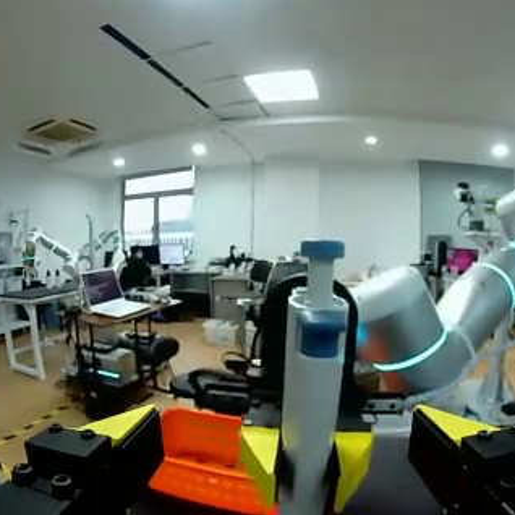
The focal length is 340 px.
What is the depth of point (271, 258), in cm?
532.0
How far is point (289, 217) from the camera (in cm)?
521.7
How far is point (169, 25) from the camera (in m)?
1.692
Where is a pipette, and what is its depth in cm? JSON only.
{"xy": [310, 383], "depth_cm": 13.3}
